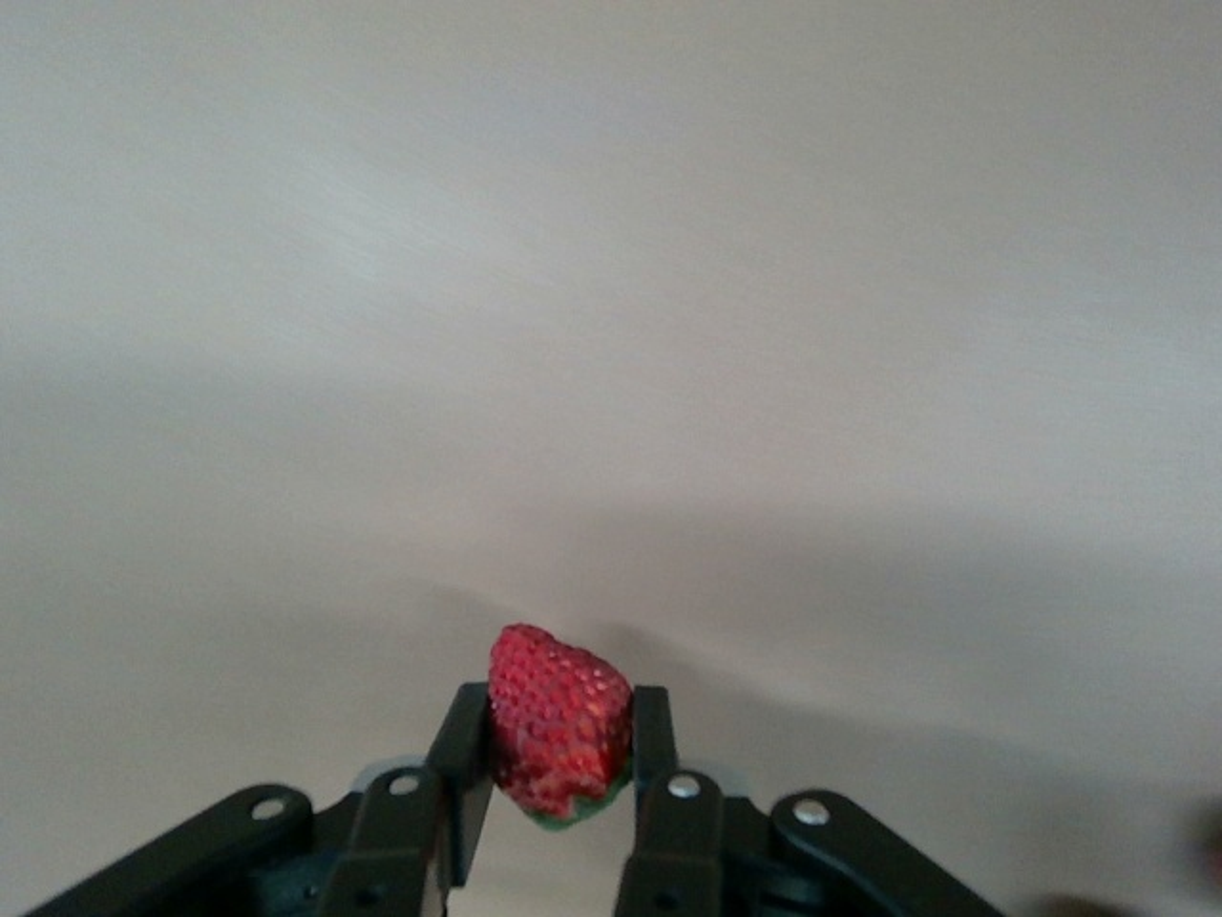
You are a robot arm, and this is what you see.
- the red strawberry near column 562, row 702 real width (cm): 2.7
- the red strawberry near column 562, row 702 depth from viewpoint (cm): 14.2
